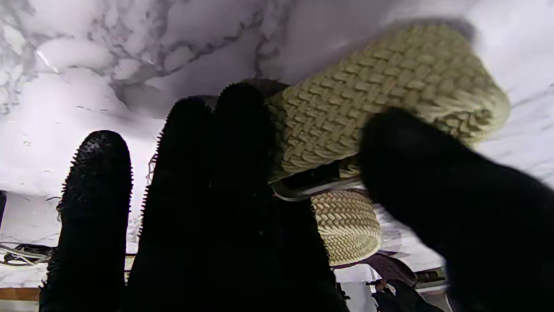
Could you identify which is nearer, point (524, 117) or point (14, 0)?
point (14, 0)

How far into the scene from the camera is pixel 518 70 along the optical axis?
0.16m

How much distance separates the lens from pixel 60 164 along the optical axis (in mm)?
156

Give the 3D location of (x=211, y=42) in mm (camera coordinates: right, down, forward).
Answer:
(-21, -36, 106)

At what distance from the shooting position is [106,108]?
125 mm

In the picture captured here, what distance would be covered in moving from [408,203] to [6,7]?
0.11 metres

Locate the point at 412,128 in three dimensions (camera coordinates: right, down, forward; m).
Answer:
(0.028, -0.006, 0.079)

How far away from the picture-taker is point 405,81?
3.64 inches

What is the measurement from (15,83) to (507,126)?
23.6 cm

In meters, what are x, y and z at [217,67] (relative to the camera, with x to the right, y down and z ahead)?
(-0.021, -0.031, 0.117)

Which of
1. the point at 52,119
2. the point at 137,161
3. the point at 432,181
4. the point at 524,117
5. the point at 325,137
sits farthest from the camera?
the point at 524,117

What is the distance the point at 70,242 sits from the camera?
0.10 m

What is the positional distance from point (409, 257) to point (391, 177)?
0.63 m

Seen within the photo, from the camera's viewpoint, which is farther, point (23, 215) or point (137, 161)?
point (23, 215)

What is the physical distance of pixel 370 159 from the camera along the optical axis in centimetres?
8.4

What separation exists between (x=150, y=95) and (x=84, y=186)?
41 millimetres

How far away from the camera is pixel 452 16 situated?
0.387 ft

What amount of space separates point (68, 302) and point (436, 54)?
116 millimetres

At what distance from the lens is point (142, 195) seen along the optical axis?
0.21 meters

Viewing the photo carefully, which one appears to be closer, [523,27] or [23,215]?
[523,27]

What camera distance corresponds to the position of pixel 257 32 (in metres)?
0.11

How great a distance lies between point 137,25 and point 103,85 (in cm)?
3.1

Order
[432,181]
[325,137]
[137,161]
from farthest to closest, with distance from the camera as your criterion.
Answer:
[137,161]
[325,137]
[432,181]
